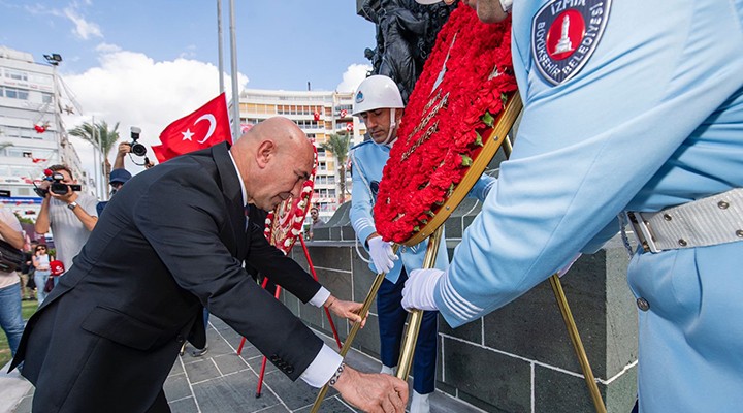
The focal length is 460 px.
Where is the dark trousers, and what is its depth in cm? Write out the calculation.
Location: (396, 330)
Opposite edges: (384, 280), (431, 391)
Apparent size = √((431 - 384)² + (391 - 280)²) = 121 px
True size ≈ 66.7 cm
Distance = focal length × true size / apparent size = 460 × 66.7 / 121 = 253.6 cm
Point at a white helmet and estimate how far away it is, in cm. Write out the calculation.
Location: (377, 95)
Opposite edges: (354, 99), (398, 90)
Apparent size = √((398 - 354)² + (99 - 90)²) = 45 px
True size ≈ 23.7 cm
Distance = focal length × true size / apparent size = 460 × 23.7 / 45 = 242.3 cm
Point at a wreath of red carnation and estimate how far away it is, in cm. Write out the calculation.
Location: (444, 122)
Opposite edges: (390, 240), (489, 25)
Apparent size = √((489 - 390)² + (240 - 25)²) = 237 px
True size ≈ 74.8 cm
Distance = focal length × true size / apparent size = 460 × 74.8 / 237 = 145.2 cm
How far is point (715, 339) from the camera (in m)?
0.910
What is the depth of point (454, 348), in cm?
253.6
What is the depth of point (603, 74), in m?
0.849
